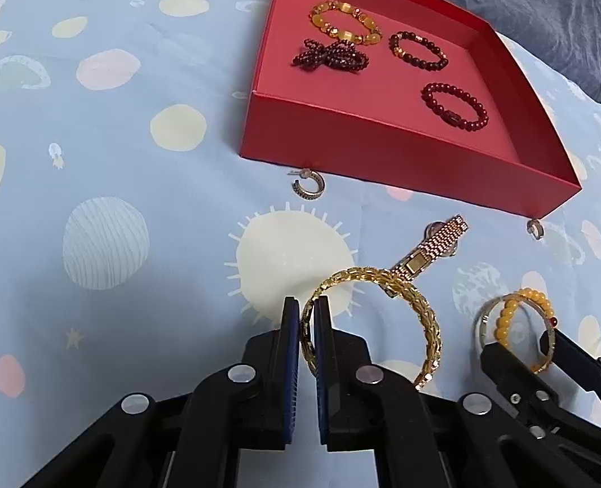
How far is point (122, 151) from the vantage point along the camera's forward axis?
0.17 meters

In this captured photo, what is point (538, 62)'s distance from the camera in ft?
1.39

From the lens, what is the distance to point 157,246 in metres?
0.15

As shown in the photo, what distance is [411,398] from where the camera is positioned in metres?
0.07

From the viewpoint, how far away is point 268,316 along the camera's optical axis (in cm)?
15.7

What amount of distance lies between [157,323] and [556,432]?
0.18 meters

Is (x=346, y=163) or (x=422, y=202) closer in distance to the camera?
(x=346, y=163)

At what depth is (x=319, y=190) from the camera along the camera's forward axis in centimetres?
19.1

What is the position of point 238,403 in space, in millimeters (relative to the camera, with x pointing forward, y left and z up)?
(72, 14, -36)

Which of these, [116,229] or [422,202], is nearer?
[116,229]

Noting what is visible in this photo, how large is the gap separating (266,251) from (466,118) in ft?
0.72

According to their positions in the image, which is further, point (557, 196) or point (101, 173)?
point (557, 196)

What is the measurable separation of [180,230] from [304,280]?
0.07 m

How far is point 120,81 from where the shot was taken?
188 mm

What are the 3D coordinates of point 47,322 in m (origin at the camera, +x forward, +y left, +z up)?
(0.125, 0.115, -0.038)

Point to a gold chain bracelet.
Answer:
(425, 316)

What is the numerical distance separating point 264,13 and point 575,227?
353 mm

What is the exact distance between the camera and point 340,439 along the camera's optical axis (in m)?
0.07
